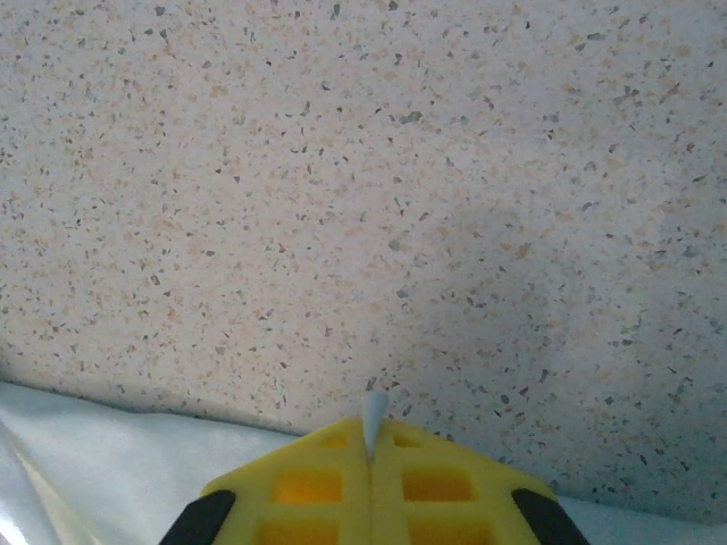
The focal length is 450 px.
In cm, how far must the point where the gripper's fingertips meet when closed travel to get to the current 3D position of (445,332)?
7.0

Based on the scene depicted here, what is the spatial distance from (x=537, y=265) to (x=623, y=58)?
0.07m

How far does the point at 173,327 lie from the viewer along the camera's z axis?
181mm

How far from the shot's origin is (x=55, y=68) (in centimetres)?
18.3

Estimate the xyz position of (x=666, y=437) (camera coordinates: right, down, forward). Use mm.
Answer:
(97, 52, 142)

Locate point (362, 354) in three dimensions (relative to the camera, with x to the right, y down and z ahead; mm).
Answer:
(-1, 28, 163)

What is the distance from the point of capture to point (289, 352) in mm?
170

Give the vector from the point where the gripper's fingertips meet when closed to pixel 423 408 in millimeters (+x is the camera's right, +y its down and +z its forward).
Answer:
(19, 13, 67)

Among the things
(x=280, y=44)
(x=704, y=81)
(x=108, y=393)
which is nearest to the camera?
(x=704, y=81)

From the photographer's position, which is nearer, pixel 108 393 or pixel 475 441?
pixel 475 441

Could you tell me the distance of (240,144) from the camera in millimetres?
167

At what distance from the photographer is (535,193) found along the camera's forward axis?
14.5cm

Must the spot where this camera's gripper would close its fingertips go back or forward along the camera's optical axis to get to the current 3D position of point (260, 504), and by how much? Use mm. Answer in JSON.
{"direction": "back", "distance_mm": 32}

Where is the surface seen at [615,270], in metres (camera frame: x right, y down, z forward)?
(0.080, -0.002, 0.141)

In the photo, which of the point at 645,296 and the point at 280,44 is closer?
the point at 645,296

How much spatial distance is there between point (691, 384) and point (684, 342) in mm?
14

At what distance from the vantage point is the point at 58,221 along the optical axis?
190mm

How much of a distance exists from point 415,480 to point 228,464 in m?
0.13

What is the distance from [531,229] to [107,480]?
0.20 m

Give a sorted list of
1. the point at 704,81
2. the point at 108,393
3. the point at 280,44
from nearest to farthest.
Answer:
the point at 704,81, the point at 280,44, the point at 108,393

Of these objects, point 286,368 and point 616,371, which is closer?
point 616,371

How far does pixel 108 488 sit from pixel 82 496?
1.6 centimetres

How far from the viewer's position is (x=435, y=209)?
15.2 centimetres

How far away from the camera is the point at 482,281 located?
5.95 inches

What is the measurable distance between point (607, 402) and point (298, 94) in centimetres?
15.0

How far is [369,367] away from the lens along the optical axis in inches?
6.42

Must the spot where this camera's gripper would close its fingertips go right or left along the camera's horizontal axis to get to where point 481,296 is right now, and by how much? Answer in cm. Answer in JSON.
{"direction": "right", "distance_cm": 3.8}
